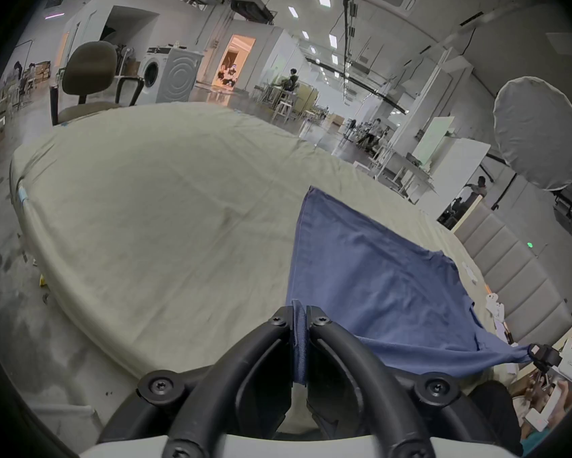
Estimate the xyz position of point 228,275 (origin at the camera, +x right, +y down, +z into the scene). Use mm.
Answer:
(-70, 56, 223)

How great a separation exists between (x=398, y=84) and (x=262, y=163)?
8.481 meters

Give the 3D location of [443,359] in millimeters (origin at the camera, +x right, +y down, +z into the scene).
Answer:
(253, 220, 193)

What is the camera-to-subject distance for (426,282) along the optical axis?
387mm

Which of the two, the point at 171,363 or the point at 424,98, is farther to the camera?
the point at 424,98

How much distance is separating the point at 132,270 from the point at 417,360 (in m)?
0.385

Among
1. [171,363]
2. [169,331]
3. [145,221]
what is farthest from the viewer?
[145,221]

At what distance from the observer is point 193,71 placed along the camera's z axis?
67.47 inches

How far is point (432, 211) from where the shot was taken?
8.371 ft

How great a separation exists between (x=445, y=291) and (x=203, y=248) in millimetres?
591

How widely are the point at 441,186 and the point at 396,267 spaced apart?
132.63 inches

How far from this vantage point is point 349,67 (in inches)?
220.78

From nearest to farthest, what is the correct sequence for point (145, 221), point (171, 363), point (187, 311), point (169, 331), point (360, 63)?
point (171, 363)
point (169, 331)
point (187, 311)
point (145, 221)
point (360, 63)

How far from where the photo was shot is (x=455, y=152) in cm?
242.6

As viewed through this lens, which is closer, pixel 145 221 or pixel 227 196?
pixel 145 221

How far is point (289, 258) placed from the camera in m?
0.285

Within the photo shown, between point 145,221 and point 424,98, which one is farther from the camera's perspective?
point 424,98

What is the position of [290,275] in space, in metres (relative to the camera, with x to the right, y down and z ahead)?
(0.006, 0.064, 0.260)

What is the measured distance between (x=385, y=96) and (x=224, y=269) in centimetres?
862.8

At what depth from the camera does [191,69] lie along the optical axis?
1.665 metres

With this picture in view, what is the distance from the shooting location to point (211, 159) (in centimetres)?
41.8

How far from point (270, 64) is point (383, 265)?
7.703m

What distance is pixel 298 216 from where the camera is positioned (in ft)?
1.252
